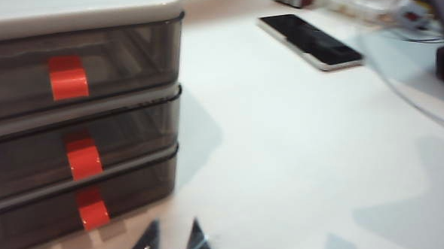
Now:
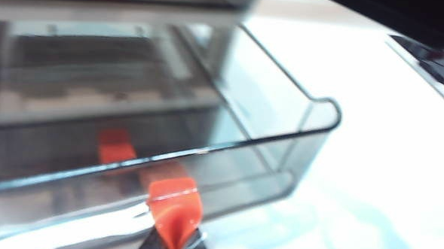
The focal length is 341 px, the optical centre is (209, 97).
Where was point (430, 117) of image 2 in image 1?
[309, 85]
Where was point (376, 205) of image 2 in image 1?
[280, 172]
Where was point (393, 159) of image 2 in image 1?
[287, 130]
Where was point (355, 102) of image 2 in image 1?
[252, 91]
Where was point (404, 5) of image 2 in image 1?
moved
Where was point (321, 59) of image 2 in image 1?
[219, 59]
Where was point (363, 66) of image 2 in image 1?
[253, 55]
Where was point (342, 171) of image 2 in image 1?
[252, 154]
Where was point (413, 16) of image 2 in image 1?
moved
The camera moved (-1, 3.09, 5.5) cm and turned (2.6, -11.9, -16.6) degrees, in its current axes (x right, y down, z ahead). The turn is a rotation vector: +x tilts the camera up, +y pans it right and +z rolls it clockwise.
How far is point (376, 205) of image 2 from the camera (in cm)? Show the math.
In image 1: (280, 172)
Lens distortion: small
Corrected for the turn = (280, 172) rotated by (-2.6, 11.9, 16.6) degrees = (329, 223)
Parallax in x = 329 − 376 = -47 px
Pixels from centre = 329 − 209 = 120 px
Depth = (focal length × move right − pixels from centre × move ahead) / parallax = (341 × (-1) − 120 × 5.5) / (-47) = (-341 − 660) / (-47) = -1001 / (-47) = 21.3 cm
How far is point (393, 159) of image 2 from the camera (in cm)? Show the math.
In image 1: (287, 130)
Lens distortion: small
Corrected for the turn = (287, 130) rotated by (-2.6, 11.9, 16.6) degrees = (350, 182)
Parallax in x = 350 − 393 = -43 px
Pixels from centre = 350 − 209 = 141 px
Depth = (focal length × move right − pixels from centre × move ahead) / parallax = (341 × (-1) − 141 × 5.5) / (-43) = (-341 − 775.5) / (-43) = -1116.5 / (-43) = 26.0 cm
